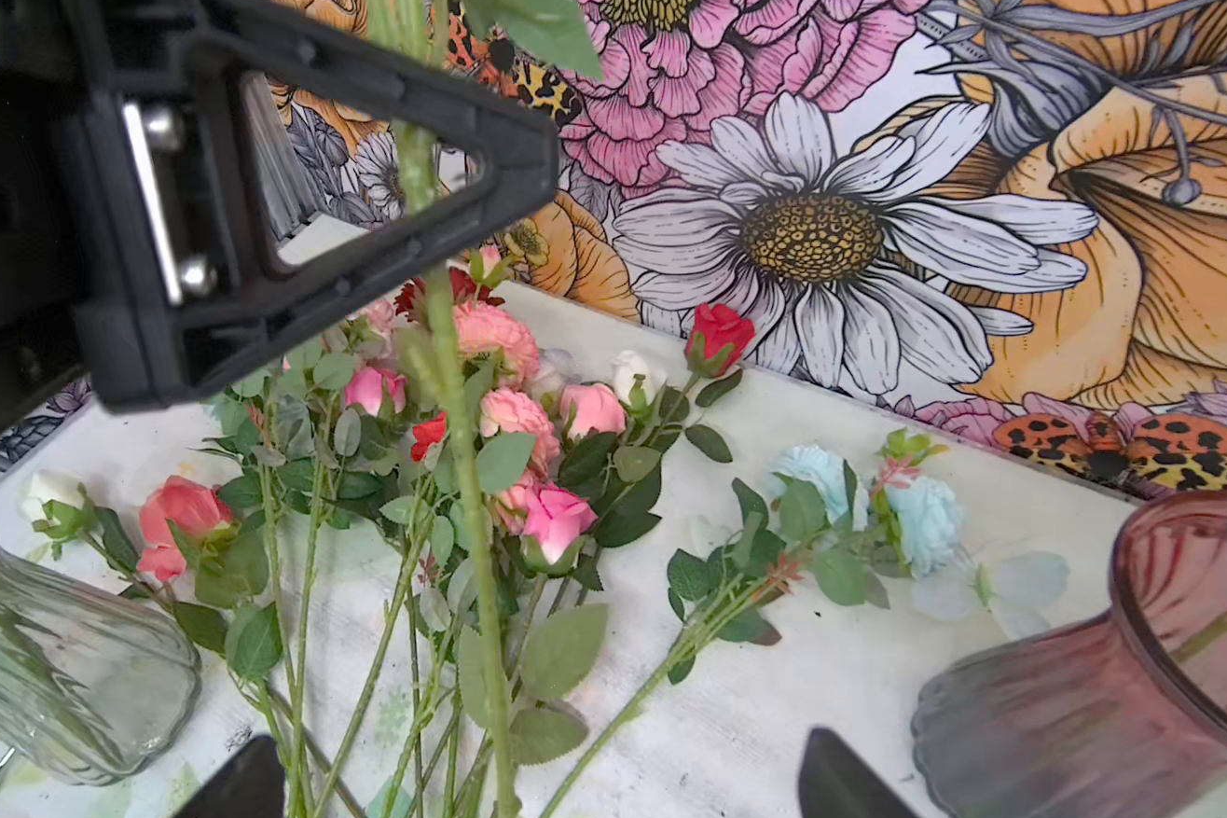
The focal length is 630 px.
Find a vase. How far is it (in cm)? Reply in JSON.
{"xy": [1072, 738], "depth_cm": 27.4}
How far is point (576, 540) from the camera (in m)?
0.429
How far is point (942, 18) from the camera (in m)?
0.362
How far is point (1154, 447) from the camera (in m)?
0.464
